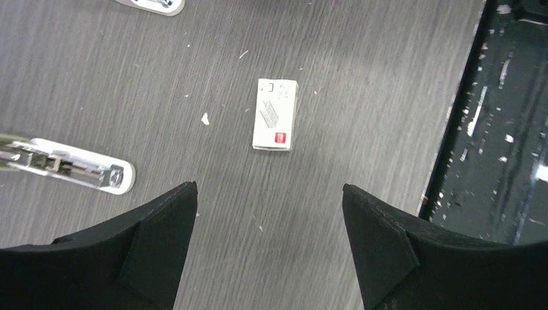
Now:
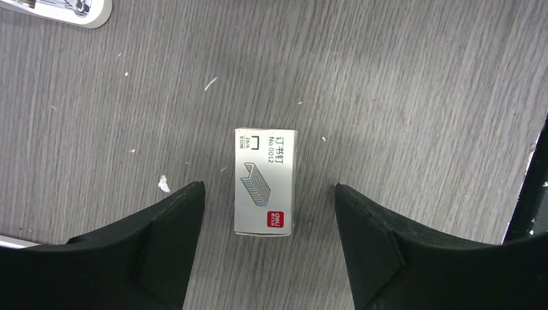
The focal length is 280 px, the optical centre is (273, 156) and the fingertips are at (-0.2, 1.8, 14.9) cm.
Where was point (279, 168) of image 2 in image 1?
[285, 103]
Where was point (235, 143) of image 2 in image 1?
[258, 87]
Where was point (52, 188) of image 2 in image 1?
[127, 120]
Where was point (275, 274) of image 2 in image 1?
[277, 185]
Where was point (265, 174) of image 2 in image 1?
[275, 108]
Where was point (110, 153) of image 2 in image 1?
[171, 97]
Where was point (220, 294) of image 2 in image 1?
[236, 198]
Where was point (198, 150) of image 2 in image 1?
[231, 97]
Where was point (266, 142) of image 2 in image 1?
[278, 87]
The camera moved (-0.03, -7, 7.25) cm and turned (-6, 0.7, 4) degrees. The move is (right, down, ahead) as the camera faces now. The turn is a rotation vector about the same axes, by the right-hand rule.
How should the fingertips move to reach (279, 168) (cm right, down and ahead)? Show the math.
In image 1: (285, 103)
Lens distortion: small
Corrected for the turn = (285, 103) rotated by (6, -0.7, -4) degrees = (277, 71)
Disparity in y = 71 - 168 = -97 px
Pixels from centre = 71 - 156 = -85 px
Depth = (focal length * move down - pixels from centre * move ahead) / disparity = (280 * (-7) - (-85) * 7.25) / (-97) = (-1960 - (-616.25)) / (-97) = -1343.75 / (-97) = 13.9 cm
Right of the camera = (x - centre x) * depth / focal length = (279 - 273) * 13.9 / 280 = 0.3 cm
Down from the camera = (y - centre y) * depth / focal length = (168 - 156) * 13.9 / 280 = 0.6 cm
From the fingertips = (right, down, depth) - fingertips = (0.3, 0.6, 13.9) - (-0.2, 1.8, 14.9) = (0.5, -1.2, -1.0) cm
Between the fingers? maybe
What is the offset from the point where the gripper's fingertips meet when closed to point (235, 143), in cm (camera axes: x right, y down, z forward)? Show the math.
In image 1: (258, 87)
Lens distortion: small
Corrected for the turn = (258, 87) rotated by (6, -0.7, -4) degrees = (248, 56)
Disparity in y = 56 - 143 = -87 px
Pixels from centre = 56 - 156 = -100 px
Depth = (focal length * move down - pixels from centre * move ahead) / disparity = (280 * (-7) - (-100) * 7.25) / (-87) = (-1960 - (-725)) / (-87) = -1235 / (-87) = 14.2 cm
Right of the camera = (x - centre x) * depth / focal length = (235 - 273) * 14.2 / 280 = -1.9 cm
Down from the camera = (y - centre y) * depth / focal length = (143 - 156) * 14.2 / 280 = -0.7 cm
From the fingertips = (right, down, depth) - fingertips = (-1.9, -0.7, 14.2) - (-0.2, 1.8, 14.9) = (-1.7, -2.5, -0.7) cm
Between the fingers? no
